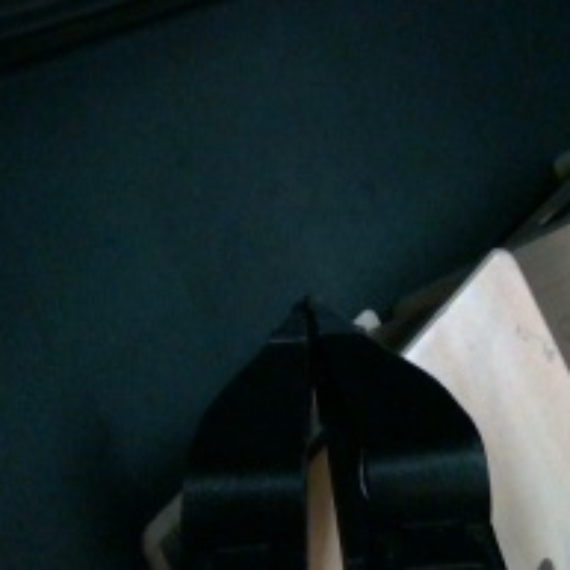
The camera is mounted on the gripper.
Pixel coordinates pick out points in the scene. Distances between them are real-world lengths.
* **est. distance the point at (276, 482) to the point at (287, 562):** 0.01 m
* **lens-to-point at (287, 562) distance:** 0.07 m
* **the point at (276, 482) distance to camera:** 0.07 m
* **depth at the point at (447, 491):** 0.07 m
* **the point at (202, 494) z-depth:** 0.07 m
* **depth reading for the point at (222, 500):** 0.07 m
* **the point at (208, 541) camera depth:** 0.07 m
